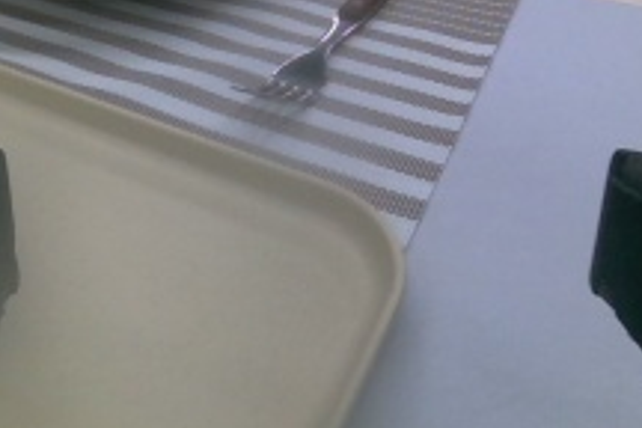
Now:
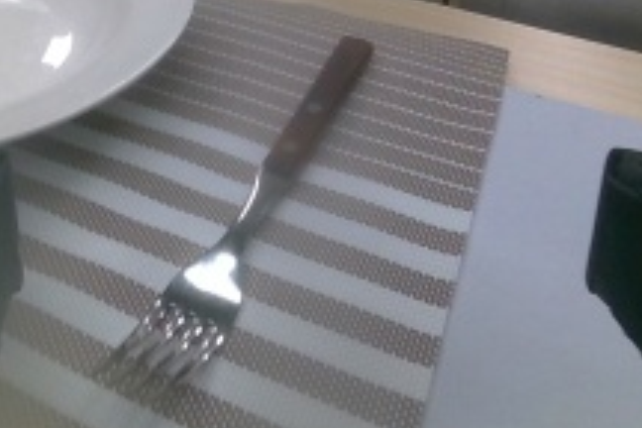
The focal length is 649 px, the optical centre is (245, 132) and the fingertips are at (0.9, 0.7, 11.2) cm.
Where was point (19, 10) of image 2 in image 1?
out of view
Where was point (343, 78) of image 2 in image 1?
out of view
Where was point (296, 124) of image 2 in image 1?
out of view
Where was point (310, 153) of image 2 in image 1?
[372, 12]
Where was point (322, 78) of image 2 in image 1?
out of view
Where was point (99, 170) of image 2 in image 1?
[214, 18]
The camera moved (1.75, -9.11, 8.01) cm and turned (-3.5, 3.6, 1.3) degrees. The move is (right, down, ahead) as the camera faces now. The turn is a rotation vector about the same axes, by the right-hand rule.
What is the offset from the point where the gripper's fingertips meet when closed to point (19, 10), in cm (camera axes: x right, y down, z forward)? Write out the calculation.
Match in image 1: out of view, so can't triangulate
Depth by eye ≈ 31.8 cm
Right of the camera = (x - centre x) * depth / focal length = (19 - 245) * 31.8 / 649 = -11.1 cm
Down from the camera = (y - centre y) * depth / focal length = (10 - 132) * 31.8 / 649 = -6.0 cm
From the fingertips = (right, down, depth) - fingertips = (-11.1, -6.0, 31.8) - (0.9, 0.7, 11.2) = (-12.0, -6.7, 20.6) cm
Between the fingers? no
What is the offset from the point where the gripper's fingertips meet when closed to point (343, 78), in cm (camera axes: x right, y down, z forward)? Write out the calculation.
Match in image 1: out of view, so can't triangulate
Depth by eye ≈ 28.0 cm
Right of the camera = (x - centre x) * depth / focal length = (343 - 245) * 28.0 / 649 = 4.2 cm
Down from the camera = (y - centre y) * depth / focal length = (78 - 132) * 28.0 / 649 = -2.3 cm
From the fingertips = (right, down, depth) - fingertips = (4.2, -2.3, 28.0) - (0.9, 0.7, 11.2) = (3.3, -3.0, 16.8) cm
Between the fingers? no
